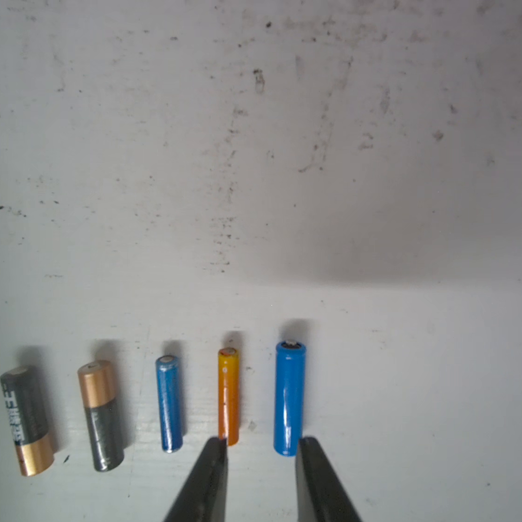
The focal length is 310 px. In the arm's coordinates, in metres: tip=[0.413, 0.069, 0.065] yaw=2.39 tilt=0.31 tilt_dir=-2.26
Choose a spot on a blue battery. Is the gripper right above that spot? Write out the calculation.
Blue battery: at (289, 351)
Spot straight below the gripper: (258, 369)
Gap right in the image ≈ 0.014 m
Gap up in the image ≈ 0.013 m
Image right, in the arm's axes = (cos(yaw), sin(yaw)) = (cos(2.39), sin(2.39)) = (-0.731, 0.683)
Image up, in the arm's axes = (-sin(yaw), cos(yaw)) = (-0.683, -0.731)
Move = gap right × image right + gap up × image up = 0.014 × (-0.731, 0.683) + 0.013 × (-0.683, -0.731) = (-0.019, 0.000) m
New position = tip + move = (0.413, 0.069) + (-0.019, 0.000) = (0.394, 0.069) m
Distance to move = √((-0.019)² + 0.000²) = 0.019 m
Lined up (within 0.02 m)? 0.019 < 0.02, so yes
